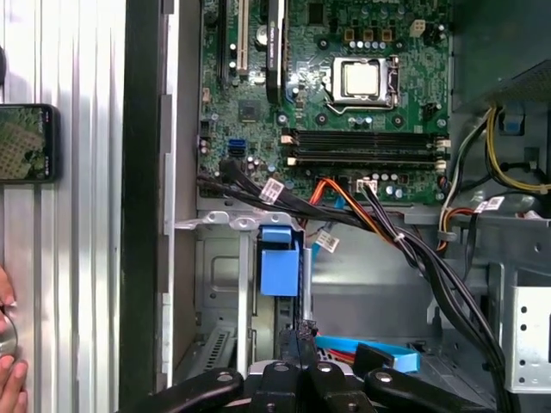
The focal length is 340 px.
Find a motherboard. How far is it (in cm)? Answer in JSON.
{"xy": [320, 89], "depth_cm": 33.5}
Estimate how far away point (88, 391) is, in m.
0.355
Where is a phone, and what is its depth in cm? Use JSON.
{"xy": [29, 126], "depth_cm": 33.9}
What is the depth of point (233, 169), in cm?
28.2
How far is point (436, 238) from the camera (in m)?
0.347
